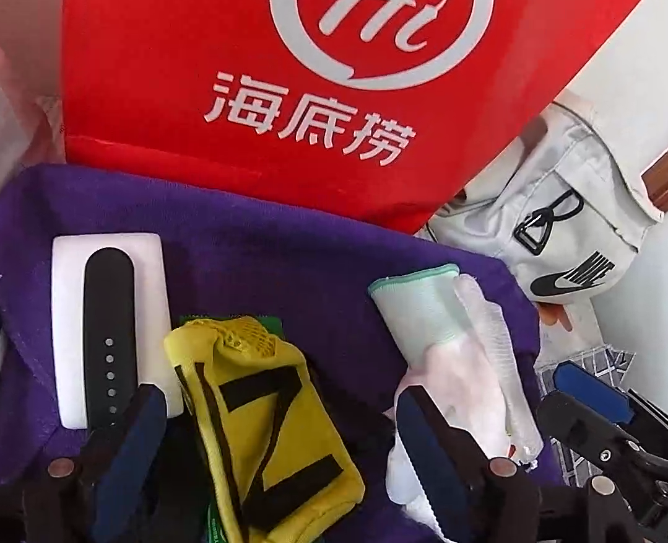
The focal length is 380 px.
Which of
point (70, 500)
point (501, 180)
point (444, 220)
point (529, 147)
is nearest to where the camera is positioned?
point (70, 500)

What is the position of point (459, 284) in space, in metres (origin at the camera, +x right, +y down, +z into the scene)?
(0.071, 0.006, 0.206)

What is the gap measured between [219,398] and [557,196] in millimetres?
271

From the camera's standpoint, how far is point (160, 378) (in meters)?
0.13

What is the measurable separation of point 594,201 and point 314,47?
0.25 metres

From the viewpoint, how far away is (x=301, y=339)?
0.20 m

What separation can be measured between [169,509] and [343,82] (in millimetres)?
187

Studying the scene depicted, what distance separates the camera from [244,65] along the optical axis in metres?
0.13

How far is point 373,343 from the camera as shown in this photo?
0.740 ft

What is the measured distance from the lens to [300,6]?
111 mm

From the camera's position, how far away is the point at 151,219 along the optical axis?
0.17 metres

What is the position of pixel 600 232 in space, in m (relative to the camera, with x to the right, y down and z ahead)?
(0.241, -0.037, 0.279)

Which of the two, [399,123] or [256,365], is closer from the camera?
[256,365]

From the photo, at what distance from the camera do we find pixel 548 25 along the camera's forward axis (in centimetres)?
12.2

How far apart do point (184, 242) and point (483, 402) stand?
17.1 cm

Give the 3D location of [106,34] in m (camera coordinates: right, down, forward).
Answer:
(-0.079, -0.090, 0.102)

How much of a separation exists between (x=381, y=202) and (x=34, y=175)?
0.18 metres

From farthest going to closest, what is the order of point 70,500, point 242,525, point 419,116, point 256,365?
point 419,116 > point 256,365 > point 242,525 > point 70,500

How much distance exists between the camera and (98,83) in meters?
0.12

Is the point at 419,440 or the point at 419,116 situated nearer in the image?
the point at 419,440

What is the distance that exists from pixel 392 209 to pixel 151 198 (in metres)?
0.14

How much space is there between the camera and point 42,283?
4.88 inches

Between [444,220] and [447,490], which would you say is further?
[444,220]
